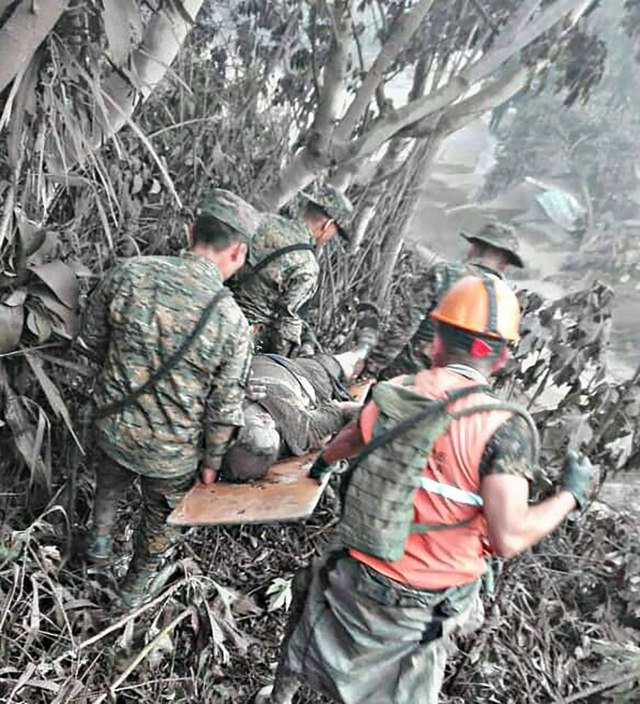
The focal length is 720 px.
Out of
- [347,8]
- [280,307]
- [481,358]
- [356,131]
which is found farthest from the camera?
[356,131]

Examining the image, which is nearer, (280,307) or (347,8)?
(280,307)

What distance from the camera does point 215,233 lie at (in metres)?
2.26

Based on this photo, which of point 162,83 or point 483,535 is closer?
point 483,535

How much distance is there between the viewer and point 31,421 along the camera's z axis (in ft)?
8.15

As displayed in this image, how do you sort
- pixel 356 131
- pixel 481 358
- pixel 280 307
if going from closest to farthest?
pixel 481 358 < pixel 280 307 < pixel 356 131

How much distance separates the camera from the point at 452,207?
1516 centimetres

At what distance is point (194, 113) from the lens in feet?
14.9

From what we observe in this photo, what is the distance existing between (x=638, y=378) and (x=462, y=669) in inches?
56.6

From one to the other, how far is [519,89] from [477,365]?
11.2ft

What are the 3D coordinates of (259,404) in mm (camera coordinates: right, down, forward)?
(-225, 197, 2705)

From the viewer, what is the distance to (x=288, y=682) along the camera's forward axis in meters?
2.13

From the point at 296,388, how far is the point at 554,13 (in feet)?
8.57

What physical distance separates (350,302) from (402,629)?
3225 mm

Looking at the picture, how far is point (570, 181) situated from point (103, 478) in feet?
53.9

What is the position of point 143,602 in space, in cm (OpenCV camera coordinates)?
(-60, 86, 249)

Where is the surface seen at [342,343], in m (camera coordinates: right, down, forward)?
(0.14, -0.05, 4.52)

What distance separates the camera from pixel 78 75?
2.28 meters

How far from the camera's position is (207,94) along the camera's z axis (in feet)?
15.1

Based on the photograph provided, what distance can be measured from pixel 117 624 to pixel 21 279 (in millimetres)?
1147

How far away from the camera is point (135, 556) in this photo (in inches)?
97.7

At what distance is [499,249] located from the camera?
3.19 metres

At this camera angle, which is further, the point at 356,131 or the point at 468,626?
the point at 356,131
